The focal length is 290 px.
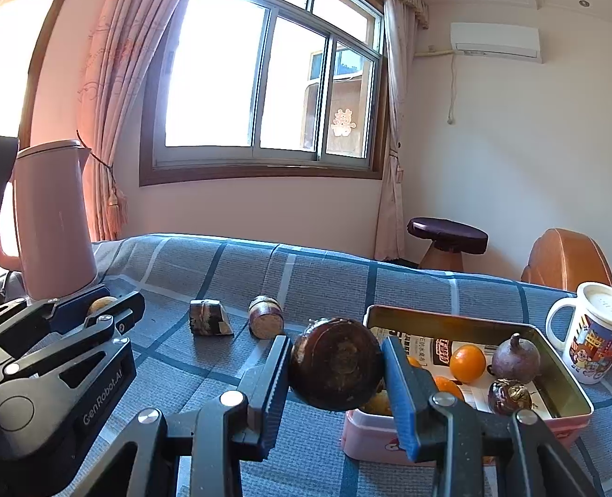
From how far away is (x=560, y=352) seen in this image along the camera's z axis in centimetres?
23.3

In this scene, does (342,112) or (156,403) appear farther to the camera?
(342,112)

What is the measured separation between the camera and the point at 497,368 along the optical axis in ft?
0.682

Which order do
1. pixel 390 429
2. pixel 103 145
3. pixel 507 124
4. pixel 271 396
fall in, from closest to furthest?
pixel 271 396 < pixel 390 429 < pixel 103 145 < pixel 507 124

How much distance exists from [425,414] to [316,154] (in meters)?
1.868

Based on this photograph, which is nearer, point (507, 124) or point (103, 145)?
point (103, 145)

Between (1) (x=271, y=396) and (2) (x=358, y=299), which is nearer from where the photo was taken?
(1) (x=271, y=396)

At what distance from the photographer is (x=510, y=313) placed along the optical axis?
0.931 ft

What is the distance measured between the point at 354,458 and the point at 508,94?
2603mm

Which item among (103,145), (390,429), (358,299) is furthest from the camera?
(103,145)

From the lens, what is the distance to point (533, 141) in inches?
63.23

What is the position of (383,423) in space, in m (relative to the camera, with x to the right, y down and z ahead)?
(0.043, 0.102, 0.140)

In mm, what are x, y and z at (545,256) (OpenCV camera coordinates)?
(1246, 14, 1115)

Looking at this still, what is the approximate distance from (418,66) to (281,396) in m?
2.852

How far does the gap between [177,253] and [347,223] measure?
1.782 meters

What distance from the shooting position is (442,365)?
0.246 metres

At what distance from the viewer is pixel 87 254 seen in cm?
34.9

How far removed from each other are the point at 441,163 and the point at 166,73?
215.1 cm

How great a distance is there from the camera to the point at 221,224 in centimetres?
135.3

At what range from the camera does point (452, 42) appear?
69.09 inches

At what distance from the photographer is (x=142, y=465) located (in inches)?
1.75

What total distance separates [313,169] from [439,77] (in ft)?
5.121

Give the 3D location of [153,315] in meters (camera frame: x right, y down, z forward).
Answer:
(-0.190, 0.078, 0.311)
